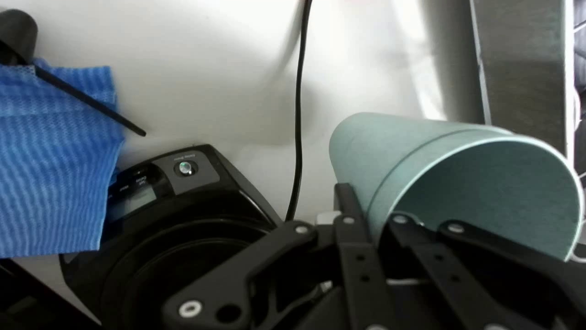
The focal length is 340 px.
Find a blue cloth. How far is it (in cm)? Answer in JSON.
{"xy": [62, 140], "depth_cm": 24.7}
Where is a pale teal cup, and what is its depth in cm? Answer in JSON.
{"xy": [442, 171], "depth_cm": 20.5}
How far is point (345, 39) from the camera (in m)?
0.28
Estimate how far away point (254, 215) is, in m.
0.28
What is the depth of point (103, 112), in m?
0.24
